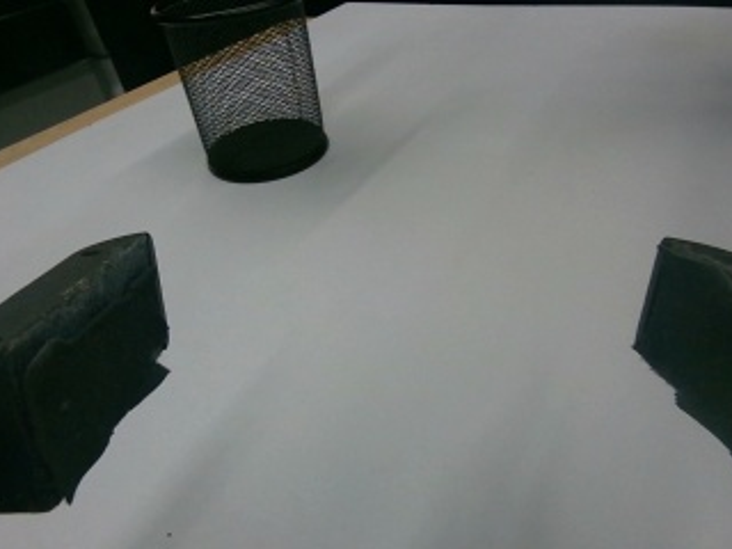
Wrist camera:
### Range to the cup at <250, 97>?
0.288 m.

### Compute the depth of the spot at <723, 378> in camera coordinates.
0.072 m.

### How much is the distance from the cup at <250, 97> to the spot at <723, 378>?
0.274 m.

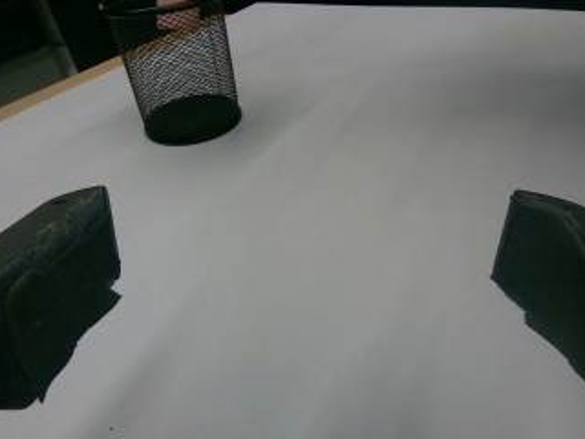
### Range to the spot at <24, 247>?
0.065 m.

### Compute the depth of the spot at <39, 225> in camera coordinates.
0.072 m.

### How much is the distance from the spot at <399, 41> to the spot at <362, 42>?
0.042 m.

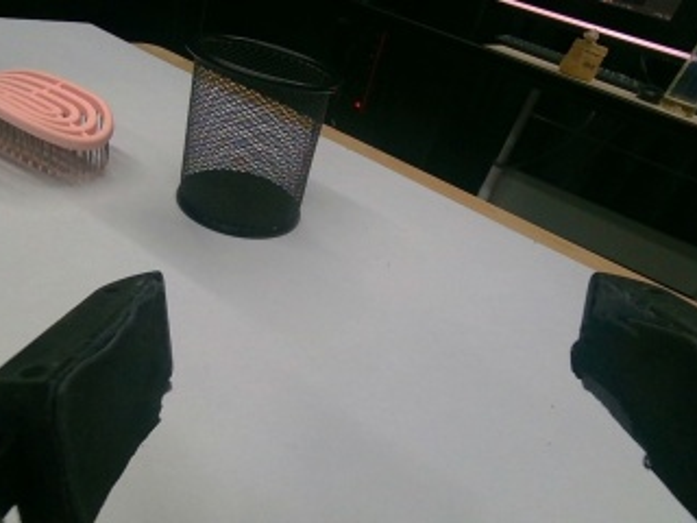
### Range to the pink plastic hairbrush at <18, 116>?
0.264 m.

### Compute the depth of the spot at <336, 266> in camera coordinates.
0.295 m.

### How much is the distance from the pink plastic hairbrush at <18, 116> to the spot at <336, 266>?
0.204 m.

